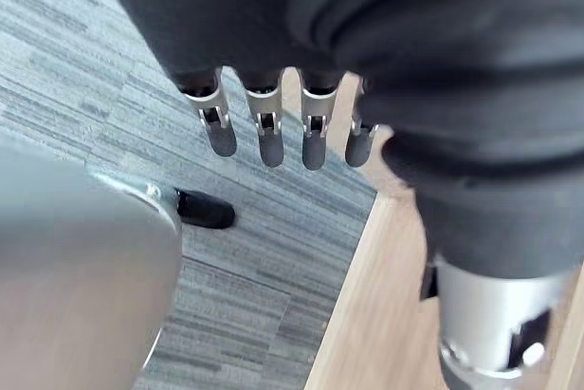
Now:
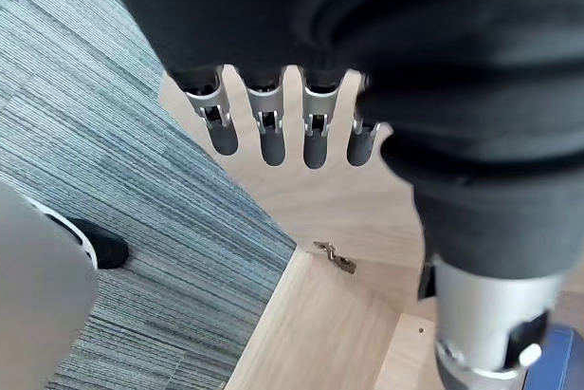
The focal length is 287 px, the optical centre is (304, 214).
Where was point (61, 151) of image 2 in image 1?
[169, 128]
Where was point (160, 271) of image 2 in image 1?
[262, 227]
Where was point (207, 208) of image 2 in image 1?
[291, 165]
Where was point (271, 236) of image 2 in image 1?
[351, 187]
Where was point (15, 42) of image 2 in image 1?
[115, 33]
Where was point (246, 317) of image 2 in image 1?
[337, 264]
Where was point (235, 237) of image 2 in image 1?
[319, 191]
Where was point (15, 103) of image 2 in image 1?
[127, 90]
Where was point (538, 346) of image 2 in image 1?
on the gripper
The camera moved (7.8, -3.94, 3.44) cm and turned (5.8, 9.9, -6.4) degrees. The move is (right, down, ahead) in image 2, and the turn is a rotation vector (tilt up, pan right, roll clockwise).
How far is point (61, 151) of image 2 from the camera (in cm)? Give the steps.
In image 1: (169, 128)
Lens distortion: small
With the camera's turn undone = (169, 128) rotated by (-5.8, -9.9, 6.4) degrees = (118, 134)
Disparity in x = 118 - 61 = 57 px
Pixels from centre = 118 - 304 = -186 px
Depth = (focal length × move right - pixels from centre × move ahead) / disparity = (287 × 7.8 - (-186) × 3.44) / 57 = (2238.6 - (-639.84)) / 57 = 2878.44 / 57 = 50.5 cm
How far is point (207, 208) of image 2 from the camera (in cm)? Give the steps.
In image 1: (291, 165)
Lens distortion: small
With the camera's turn undone = (291, 165) rotated by (-5.8, -9.9, 6.4) degrees = (245, 190)
Disparity in x = 245 - 207 = 38 px
Pixels from centre = 245 - 304 = -59 px
Depth = (focal length × move right - pixels from centre × move ahead) / disparity = (287 × 7.8 - (-59) × 3.44) / 38 = (2238.6 - (-202.96)) / 38 = 2441.56 / 38 = 64.3 cm
